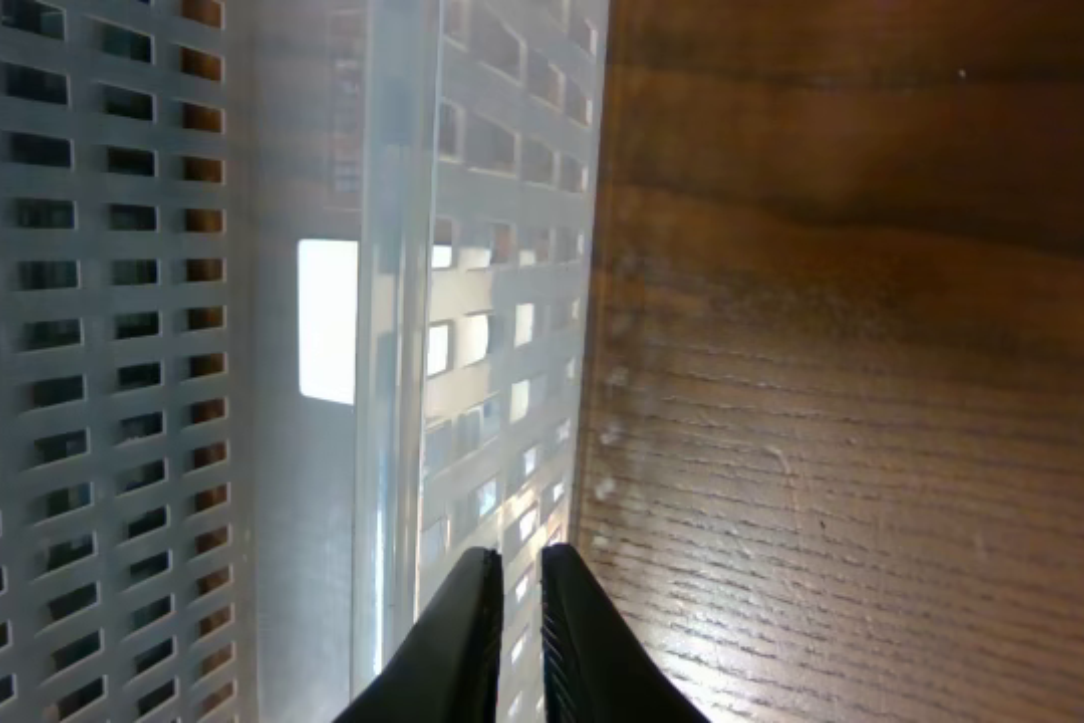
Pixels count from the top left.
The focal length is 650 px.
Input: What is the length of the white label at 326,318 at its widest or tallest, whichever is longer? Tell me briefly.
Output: around 4.5 centimeters
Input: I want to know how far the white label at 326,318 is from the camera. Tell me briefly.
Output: The white label at 326,318 sits about 17.9 centimeters away.
